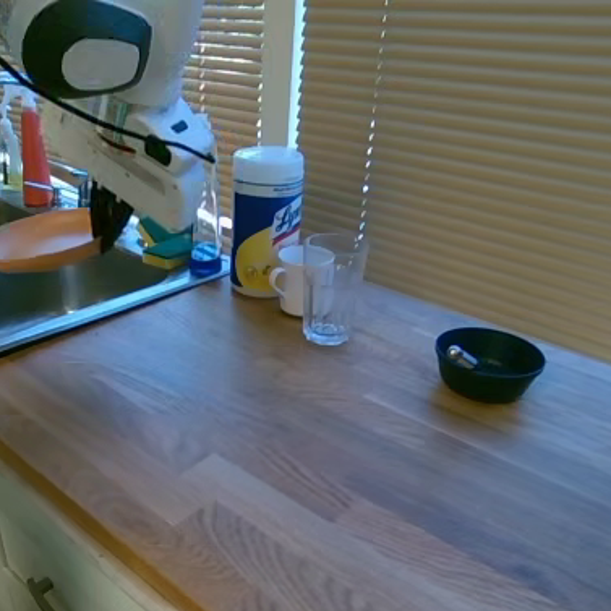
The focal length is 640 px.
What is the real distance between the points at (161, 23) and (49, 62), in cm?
10.4
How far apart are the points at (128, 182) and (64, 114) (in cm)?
9.8
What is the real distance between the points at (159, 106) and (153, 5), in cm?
9.1
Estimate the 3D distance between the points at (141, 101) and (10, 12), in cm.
13.4
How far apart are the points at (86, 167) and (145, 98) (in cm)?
13.5
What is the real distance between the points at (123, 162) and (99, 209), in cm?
8.2
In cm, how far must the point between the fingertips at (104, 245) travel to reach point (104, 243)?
2.0
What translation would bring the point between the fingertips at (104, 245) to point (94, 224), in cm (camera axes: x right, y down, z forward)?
-0.6, -1.8, -2.9
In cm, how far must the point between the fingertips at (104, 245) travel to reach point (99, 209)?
5.7
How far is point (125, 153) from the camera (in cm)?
65.4
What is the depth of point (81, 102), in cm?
64.7
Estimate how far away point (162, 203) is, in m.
0.66
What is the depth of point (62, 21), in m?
0.48
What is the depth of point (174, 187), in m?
0.63
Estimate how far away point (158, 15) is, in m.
0.52
